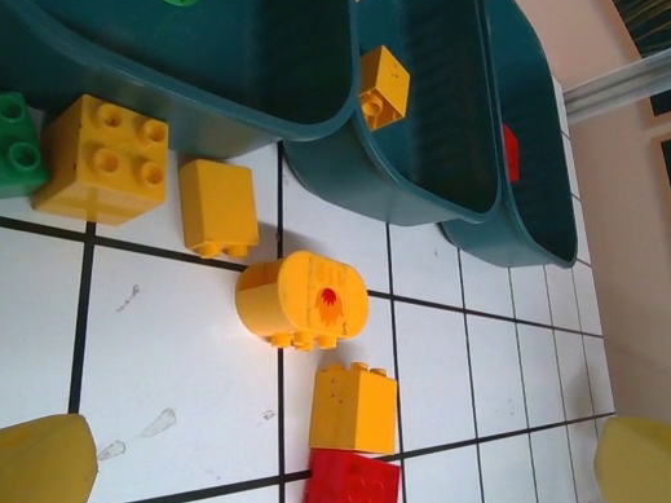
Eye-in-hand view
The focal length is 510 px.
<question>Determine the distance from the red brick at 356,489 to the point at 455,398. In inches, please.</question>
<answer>6.0 in</answer>
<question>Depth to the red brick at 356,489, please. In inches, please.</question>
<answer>9.7 in</answer>
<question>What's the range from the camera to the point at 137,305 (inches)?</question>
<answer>8.2 in</answer>
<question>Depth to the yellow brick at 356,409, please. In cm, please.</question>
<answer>24.9 cm</answer>
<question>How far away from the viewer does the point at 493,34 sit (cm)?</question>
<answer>48.9 cm</answer>
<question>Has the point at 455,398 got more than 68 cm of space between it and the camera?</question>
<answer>no</answer>
